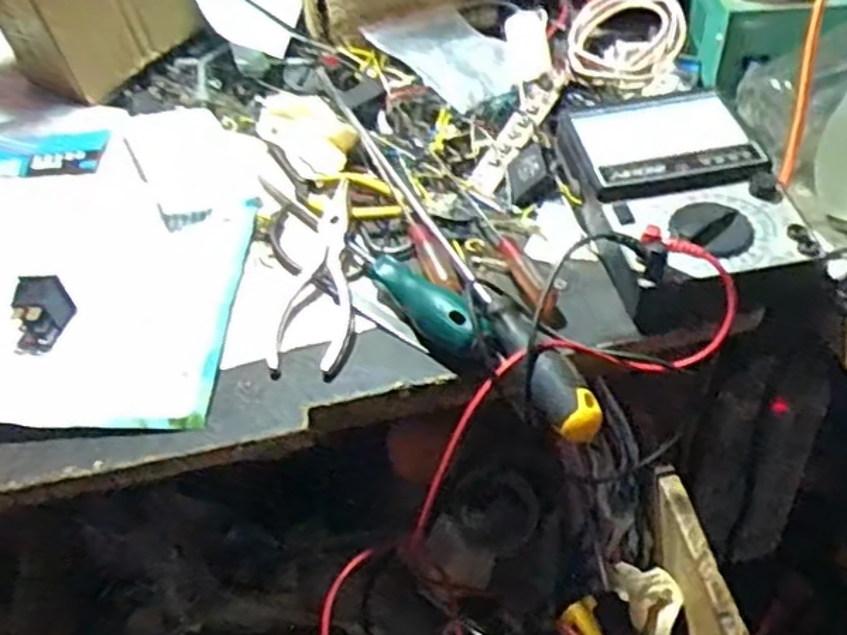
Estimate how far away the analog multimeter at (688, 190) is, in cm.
50.0
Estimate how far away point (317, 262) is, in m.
0.497
